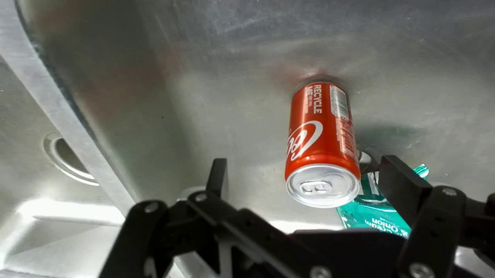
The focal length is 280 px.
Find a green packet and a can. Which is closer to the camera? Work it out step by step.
Green packet: pixel (368, 212), depth ~ 31.6 cm
Can: pixel (322, 162), depth ~ 19.9 cm
Comparison: 19.9 < 31.6
Closer: can
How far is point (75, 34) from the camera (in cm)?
15.8
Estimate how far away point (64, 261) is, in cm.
45.6
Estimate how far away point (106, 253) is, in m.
0.452
